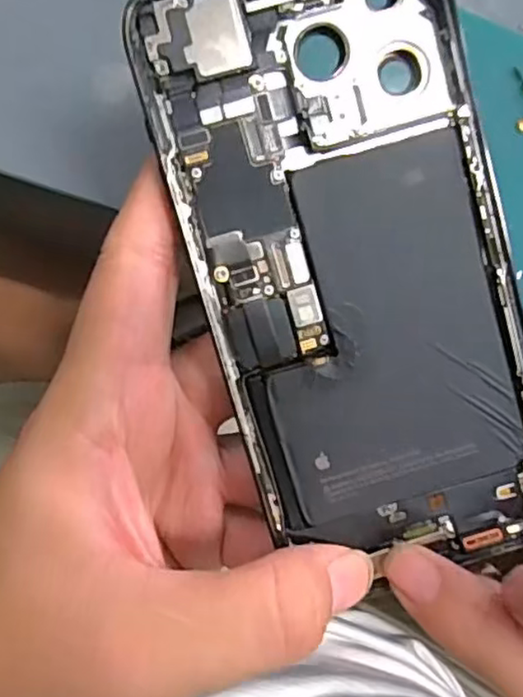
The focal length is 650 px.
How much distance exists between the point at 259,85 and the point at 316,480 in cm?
9.9

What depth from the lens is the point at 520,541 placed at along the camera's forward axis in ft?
0.580

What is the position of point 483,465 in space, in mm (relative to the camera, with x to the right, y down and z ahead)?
(58, 31, 173)

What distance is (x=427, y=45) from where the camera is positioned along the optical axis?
0.530 ft

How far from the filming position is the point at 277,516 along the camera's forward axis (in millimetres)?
171

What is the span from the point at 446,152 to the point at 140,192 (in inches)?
2.98

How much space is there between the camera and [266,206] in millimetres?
160

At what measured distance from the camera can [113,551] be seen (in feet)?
0.483

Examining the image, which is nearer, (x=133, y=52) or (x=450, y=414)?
(x=133, y=52)

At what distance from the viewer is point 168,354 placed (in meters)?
0.170

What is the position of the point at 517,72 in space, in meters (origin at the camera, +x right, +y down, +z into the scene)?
(0.091, -0.098, 0.233)

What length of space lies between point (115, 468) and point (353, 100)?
0.344ft

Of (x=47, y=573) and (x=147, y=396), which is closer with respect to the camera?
(x=47, y=573)

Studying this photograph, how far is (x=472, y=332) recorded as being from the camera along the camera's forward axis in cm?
16.8

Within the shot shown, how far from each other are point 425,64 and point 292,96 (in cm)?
3.5

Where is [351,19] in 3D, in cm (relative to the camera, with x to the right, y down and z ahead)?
(2.2, -8.0, 16.0)

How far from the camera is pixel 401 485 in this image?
0.566 ft

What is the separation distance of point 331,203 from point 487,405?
66 mm

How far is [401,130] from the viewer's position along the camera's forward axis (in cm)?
16.0

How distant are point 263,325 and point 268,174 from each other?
0.037 m
